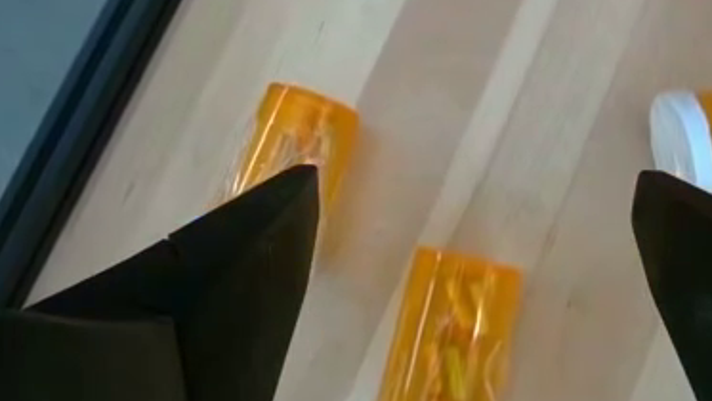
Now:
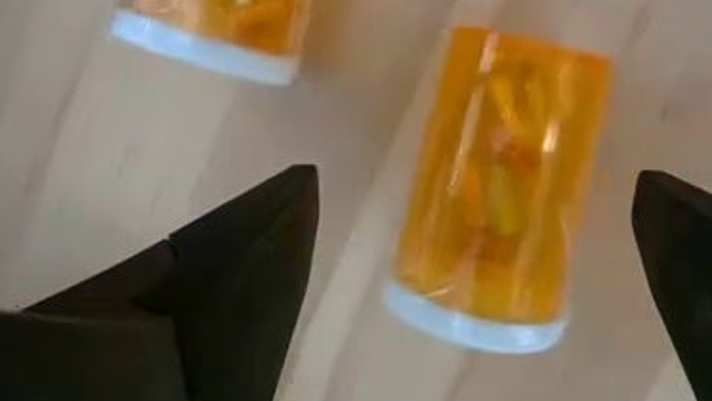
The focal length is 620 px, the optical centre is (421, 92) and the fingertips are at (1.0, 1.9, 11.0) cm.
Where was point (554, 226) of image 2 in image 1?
[483, 392]
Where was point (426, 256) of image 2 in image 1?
out of view
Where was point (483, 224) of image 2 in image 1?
[438, 391]
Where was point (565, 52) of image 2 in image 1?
[492, 266]
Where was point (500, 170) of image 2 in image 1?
[447, 349]
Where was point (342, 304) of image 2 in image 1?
out of view
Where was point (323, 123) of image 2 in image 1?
[330, 312]
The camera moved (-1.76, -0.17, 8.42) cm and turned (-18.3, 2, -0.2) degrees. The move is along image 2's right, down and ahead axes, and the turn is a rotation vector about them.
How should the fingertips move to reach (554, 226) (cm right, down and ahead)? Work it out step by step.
Same point in image 1: (483, 392)
Lens distortion: small
With the camera's turn undone = (483, 392) rotated by (18.3, -2, 0.2) degrees = (456, 174)
Disparity in x = 456 - 554 = -98 px
Pixels from centre = 456 - 421 = 35 px
Depth = (focal length · move right - pixels from centre · move ahead) / disparity = (620 · (-1.76) - 35 · 8.42) / (-98) = (-1091.2 - 294.7) / (-98) = -1385.9 / (-98) = 14.1 cm
Right of the camera = (x - centre x) · depth / focal length = (554 - 421) · 14.1 / 620 = 3.0 cm
Down from the camera = (y - centre y) · depth / focal length = (226 - 92) · 14.1 / 620 = 3.0 cm
Offset = (right, down, depth) - fingertips = (3.0, 3.0, 14.1) - (1.0, 1.9, 11.0) = (2.0, 1.1, 3.1) cm
Between the fingers? no
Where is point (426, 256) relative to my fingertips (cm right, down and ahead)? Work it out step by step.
Same point in image 1: out of view, so can't triangulate
Depth ≈ 14.3 cm
Right of the camera = (x - centre x) · depth / focal length = (426 - 421) · 14.3 / 620 = 0.1 cm
Down from the camera = (y - centre y) · depth / focal length = (256 - 92) · 14.3 / 620 = 3.8 cm
Offset = (right, down, depth) - fingertips = (0.1, 3.8, 14.3) - (1.0, 1.9, 11.0) = (-0.9, 1.9, 3.3) cm
Between the fingers? no
